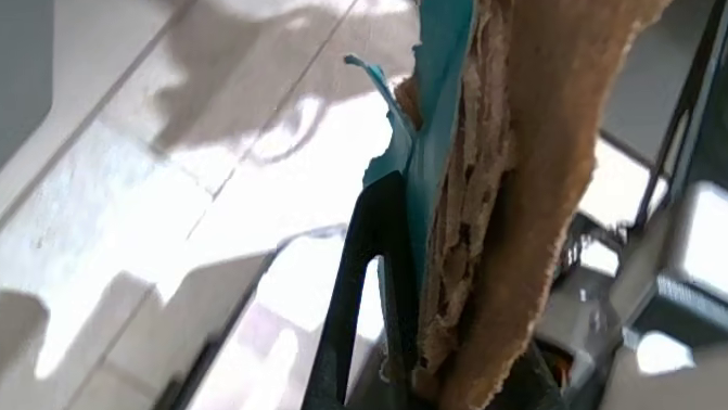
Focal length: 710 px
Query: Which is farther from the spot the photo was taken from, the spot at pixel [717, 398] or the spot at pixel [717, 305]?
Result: spot at pixel [717, 305]
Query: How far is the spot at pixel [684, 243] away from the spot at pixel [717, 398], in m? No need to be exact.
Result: 0.10
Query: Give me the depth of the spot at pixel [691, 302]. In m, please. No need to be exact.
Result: 0.32
